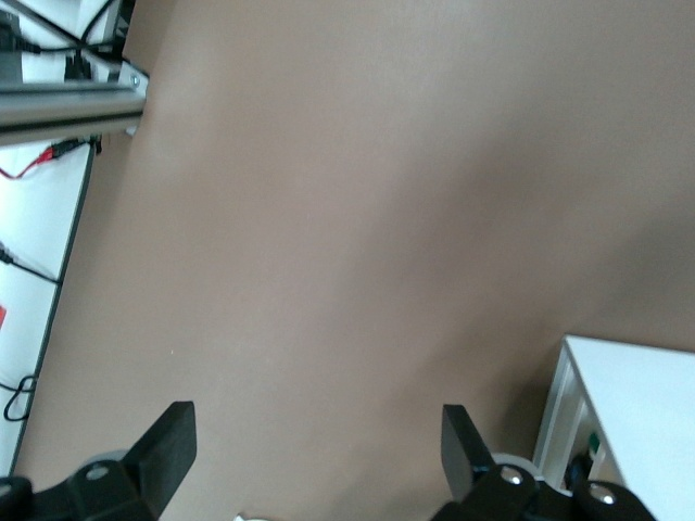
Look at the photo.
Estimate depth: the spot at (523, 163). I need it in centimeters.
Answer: Approximately 42.9 centimeters.
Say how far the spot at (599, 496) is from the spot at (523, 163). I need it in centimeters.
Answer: Approximately 38.7 centimeters.
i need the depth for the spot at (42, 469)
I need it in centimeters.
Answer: Approximately 85.8 centimeters.
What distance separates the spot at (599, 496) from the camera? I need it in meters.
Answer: Approximately 0.095 meters.
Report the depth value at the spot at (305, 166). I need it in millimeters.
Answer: Approximately 482 millimeters.
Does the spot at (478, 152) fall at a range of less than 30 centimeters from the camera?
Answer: No.
